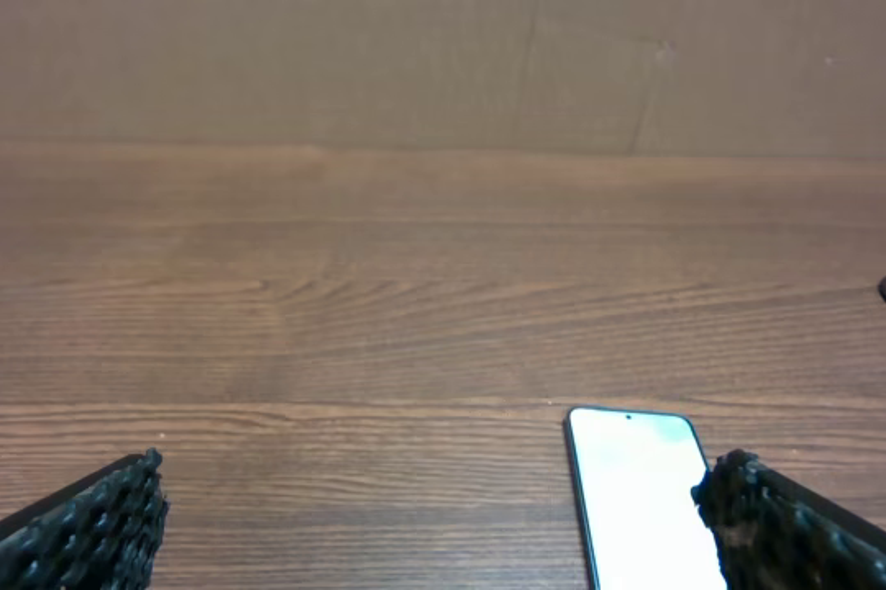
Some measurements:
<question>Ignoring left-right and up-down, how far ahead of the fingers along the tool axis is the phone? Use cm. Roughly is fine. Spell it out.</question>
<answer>Sixteen centimetres.</answer>
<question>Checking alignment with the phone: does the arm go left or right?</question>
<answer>Right.</answer>
